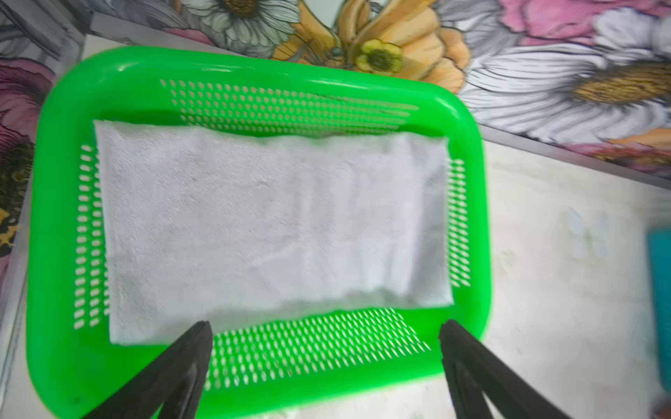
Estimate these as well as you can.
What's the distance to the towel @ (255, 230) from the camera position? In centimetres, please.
23.8 cm
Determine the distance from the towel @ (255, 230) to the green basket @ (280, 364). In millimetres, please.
117 mm
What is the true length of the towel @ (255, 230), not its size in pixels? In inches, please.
12.6 in
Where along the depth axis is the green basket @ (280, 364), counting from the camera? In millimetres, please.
212 mm
